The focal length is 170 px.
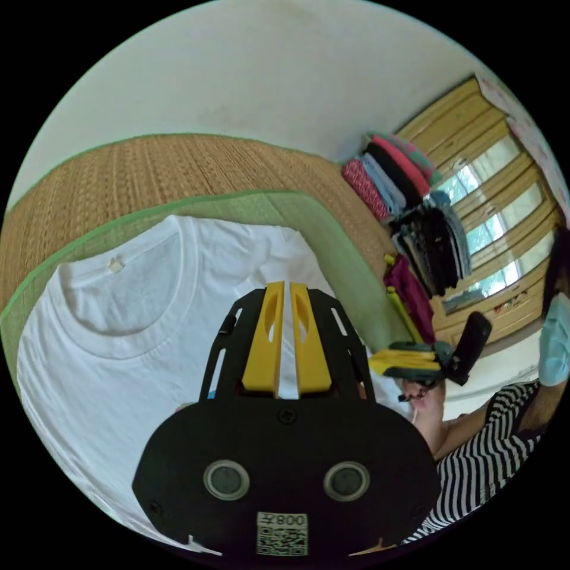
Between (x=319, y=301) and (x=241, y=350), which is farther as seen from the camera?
(x=319, y=301)

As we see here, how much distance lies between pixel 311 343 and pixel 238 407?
44 mm

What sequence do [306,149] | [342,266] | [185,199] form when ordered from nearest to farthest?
[185,199] → [342,266] → [306,149]

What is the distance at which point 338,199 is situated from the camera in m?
0.61

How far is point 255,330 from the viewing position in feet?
0.28

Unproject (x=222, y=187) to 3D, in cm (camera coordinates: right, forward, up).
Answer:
(-14.1, 30.0, 21.5)

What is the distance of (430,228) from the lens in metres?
0.65

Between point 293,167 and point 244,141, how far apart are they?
0.20m

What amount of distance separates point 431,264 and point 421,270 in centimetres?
7.1

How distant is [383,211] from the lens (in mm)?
732

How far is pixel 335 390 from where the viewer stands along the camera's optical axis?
6.0cm

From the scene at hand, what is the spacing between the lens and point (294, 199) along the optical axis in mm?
420

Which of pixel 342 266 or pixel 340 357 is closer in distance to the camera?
pixel 340 357

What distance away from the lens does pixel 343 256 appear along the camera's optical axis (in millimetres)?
436

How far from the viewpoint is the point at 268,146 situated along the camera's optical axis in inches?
19.54

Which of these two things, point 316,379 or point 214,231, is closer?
point 316,379

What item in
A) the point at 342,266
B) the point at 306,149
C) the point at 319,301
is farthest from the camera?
the point at 306,149

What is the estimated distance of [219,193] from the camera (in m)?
0.29

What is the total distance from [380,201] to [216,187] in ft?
2.64

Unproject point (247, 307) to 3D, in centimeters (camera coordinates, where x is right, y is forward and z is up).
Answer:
(-2.5, 9.7, -1.1)

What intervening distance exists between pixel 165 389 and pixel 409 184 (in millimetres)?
1132

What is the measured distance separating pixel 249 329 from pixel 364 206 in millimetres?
914

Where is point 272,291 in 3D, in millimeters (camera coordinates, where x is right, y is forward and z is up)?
(-12, 112, -2)
